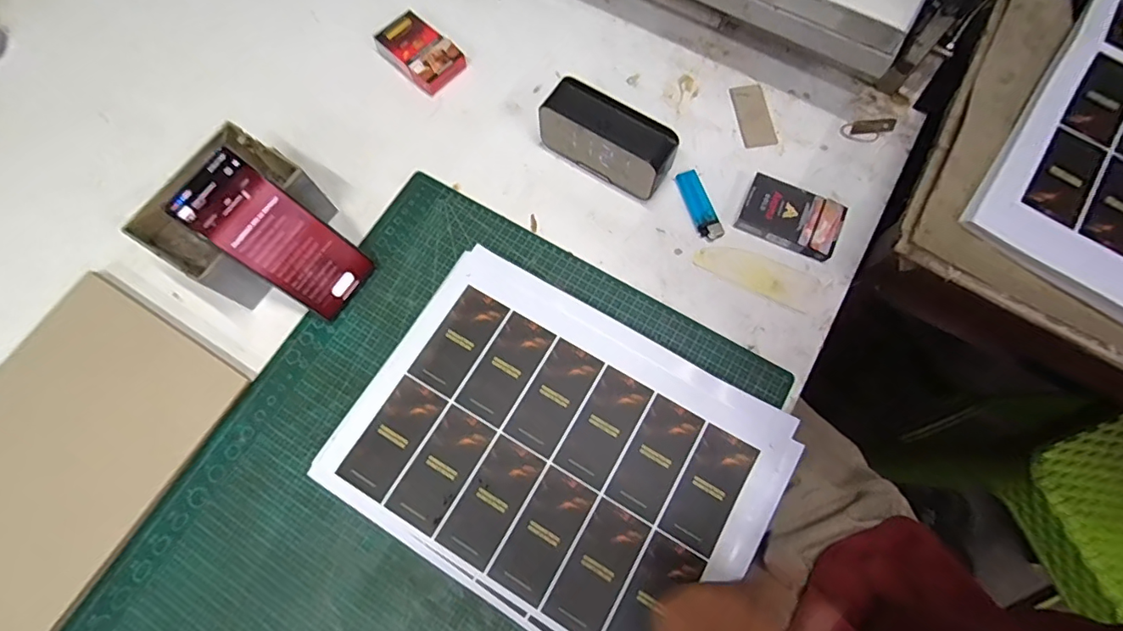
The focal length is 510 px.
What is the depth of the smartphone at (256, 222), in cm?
46.4
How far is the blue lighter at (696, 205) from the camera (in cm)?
53.9
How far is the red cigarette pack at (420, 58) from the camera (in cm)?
58.9
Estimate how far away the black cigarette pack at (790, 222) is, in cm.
52.5
